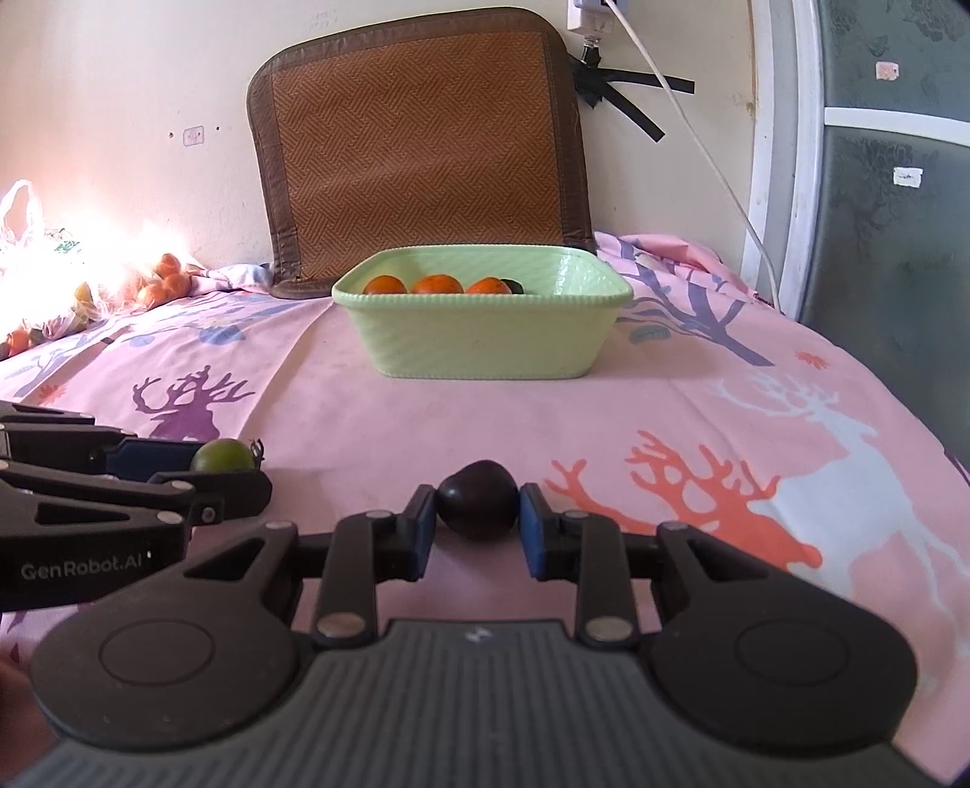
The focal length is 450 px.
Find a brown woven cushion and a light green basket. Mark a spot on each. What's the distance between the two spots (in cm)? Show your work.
Brown woven cushion: at (425, 130), depth ≈ 45.4 cm
Light green basket: at (550, 332), depth ≈ 23.7 cm
Difference in the image plane ≈ 28.3 cm
Depth difference = 45.4 − 23.7 = 21.7 cm
Distance = √(difference in the image plane² + depth difference²) = √(28.3² + 21.7²) = 35.7 cm
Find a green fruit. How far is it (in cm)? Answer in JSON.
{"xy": [220, 455], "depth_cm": 15.5}
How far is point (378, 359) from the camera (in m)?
0.260
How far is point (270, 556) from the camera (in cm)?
7.4
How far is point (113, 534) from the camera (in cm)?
7.2
